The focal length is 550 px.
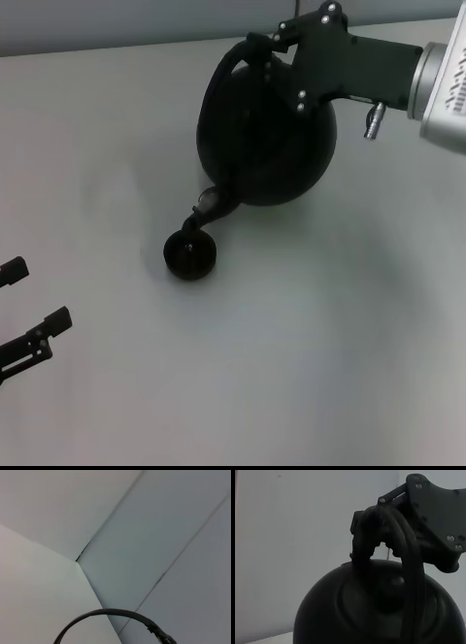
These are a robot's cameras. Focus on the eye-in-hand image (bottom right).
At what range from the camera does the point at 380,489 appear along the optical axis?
92.2cm

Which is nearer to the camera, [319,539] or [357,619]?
[357,619]

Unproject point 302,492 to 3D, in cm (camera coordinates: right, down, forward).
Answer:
(-6.5, -8.7, 73.7)

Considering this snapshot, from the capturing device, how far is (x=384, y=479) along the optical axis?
36.57 inches

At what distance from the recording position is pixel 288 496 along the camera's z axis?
0.714 m

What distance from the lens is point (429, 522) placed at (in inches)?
15.42

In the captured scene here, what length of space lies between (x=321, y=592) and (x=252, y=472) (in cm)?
30.4

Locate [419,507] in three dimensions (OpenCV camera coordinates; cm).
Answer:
(4.9, -3.5, 39.5)

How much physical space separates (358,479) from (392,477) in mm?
117

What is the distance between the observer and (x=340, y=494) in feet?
2.681

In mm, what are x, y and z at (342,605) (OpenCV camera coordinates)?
(-5, 33, 372)

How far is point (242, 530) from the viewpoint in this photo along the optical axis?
2.129 feet

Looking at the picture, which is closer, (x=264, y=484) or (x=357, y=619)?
(x=357, y=619)

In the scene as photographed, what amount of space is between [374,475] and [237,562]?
0.331m

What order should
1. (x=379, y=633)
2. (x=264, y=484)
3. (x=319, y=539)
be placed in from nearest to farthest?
1. (x=379, y=633)
2. (x=264, y=484)
3. (x=319, y=539)

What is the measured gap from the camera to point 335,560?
0.837 meters

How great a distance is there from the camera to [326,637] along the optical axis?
14.52 inches

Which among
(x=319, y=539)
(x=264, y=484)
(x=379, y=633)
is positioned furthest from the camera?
(x=319, y=539)

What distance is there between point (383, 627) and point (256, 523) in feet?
1.141

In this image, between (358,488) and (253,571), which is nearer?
(253,571)

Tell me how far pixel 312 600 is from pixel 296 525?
0.359 m

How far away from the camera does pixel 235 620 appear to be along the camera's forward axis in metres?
0.666

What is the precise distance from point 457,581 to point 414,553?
61.3 centimetres
